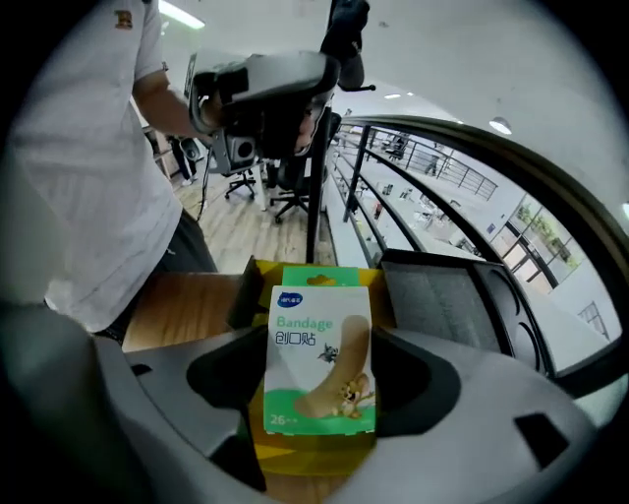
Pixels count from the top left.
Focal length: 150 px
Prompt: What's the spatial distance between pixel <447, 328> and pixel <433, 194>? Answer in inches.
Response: 17.4 in

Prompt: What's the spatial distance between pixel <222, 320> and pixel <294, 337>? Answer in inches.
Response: 5.1 in

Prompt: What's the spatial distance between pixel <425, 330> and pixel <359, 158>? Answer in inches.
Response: 41.8 in

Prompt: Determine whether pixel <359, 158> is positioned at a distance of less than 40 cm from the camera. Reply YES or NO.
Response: NO

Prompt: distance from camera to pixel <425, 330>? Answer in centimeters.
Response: 11.2 cm

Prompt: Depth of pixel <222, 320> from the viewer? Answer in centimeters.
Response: 15.6 cm

